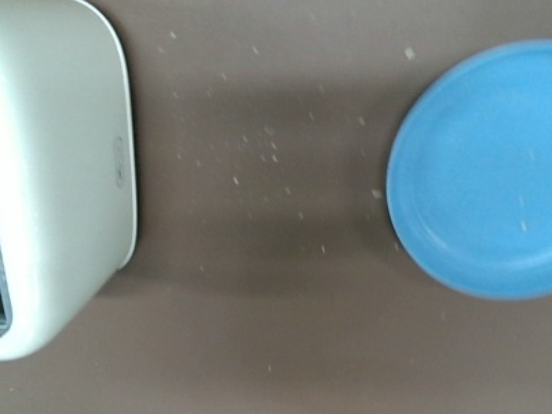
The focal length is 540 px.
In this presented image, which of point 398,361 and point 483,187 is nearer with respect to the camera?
point 483,187

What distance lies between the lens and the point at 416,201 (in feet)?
1.405

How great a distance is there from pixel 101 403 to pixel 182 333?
139mm

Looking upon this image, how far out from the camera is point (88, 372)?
0.549 meters

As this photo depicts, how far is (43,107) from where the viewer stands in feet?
1.011

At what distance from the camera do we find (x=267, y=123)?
1.420ft

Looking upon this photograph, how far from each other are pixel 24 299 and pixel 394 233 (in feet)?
0.942

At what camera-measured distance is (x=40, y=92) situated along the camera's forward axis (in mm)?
307

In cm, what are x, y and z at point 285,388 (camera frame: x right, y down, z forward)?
(1.0, 18.3, 52.5)

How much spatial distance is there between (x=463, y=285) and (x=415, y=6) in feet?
0.730

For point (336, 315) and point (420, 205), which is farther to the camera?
point (336, 315)

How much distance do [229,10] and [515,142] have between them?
23.8 cm

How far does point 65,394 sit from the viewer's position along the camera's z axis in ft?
1.852

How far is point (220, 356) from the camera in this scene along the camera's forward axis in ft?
1.708

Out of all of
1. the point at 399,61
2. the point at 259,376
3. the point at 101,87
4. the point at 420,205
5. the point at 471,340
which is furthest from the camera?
the point at 259,376

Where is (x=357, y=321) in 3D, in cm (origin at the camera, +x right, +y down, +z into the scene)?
(7.5, 10.6, 48.7)

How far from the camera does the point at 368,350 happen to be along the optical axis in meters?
0.496

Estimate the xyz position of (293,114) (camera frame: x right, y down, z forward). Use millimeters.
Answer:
(14, -72, 428)

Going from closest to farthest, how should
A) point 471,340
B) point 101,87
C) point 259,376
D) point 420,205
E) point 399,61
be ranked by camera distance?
point 101,87 → point 399,61 → point 420,205 → point 471,340 → point 259,376

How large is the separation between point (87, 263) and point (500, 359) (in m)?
0.372

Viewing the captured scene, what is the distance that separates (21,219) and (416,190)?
285mm

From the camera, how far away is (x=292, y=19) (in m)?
0.404
